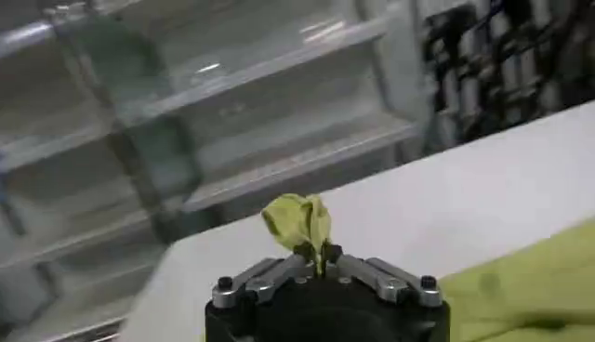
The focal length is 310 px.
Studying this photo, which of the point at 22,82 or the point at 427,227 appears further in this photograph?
the point at 22,82

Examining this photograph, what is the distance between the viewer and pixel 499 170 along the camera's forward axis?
51.0 centimetres

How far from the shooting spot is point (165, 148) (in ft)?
3.878

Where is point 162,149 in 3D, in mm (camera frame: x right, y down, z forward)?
(-513, -97, 1153)

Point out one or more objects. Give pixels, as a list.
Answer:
- T-shirt [299, 221]

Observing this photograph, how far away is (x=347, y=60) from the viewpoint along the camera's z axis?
134.1 centimetres

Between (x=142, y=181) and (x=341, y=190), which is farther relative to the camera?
(x=142, y=181)

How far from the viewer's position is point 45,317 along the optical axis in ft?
4.890

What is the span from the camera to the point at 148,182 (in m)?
0.986

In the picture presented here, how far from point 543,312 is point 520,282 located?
1.76 inches

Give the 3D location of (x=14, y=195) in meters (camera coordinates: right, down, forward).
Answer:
(-1.323, 0.096, 1.419)

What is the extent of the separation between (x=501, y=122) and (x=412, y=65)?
0.457m

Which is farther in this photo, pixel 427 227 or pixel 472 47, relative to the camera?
pixel 472 47

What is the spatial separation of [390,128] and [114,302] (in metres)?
1.451

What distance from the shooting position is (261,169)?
1.200 m

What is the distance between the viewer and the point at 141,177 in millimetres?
976

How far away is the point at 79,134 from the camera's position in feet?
3.199

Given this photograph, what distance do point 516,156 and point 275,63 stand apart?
28.73 inches
